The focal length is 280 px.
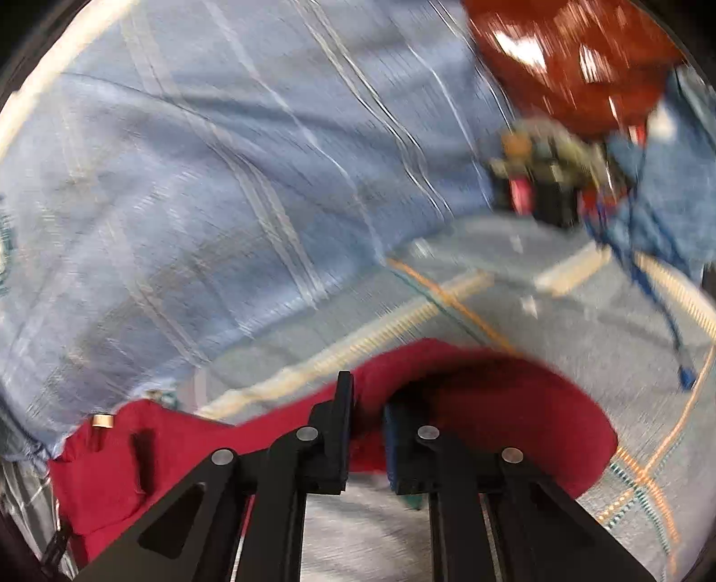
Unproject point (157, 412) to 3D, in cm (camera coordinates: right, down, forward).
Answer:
(-18.3, 10.9, 18.6)

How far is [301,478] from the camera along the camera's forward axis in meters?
0.060

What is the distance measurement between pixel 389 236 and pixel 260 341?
0.163 metres

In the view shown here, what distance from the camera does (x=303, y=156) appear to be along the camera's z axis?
21.6cm

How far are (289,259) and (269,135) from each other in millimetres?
116

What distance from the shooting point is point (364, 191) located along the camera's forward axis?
0.244 meters

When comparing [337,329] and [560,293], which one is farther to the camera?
[337,329]

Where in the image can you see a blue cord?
[664, 314]

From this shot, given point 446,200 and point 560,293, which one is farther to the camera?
point 446,200

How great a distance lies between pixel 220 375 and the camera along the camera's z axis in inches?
9.22

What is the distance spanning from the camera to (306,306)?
264 millimetres

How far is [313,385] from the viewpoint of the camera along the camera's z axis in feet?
0.619

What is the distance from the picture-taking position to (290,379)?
201mm

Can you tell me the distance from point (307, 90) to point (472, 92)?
0.177 m

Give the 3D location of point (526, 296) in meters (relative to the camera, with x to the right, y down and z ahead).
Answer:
(0.113, 0.003, 0.162)

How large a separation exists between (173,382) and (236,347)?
0.338 feet

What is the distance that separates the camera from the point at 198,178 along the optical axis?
201 millimetres

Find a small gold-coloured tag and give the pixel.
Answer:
(103,421)

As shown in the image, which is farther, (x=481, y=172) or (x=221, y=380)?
(x=481, y=172)
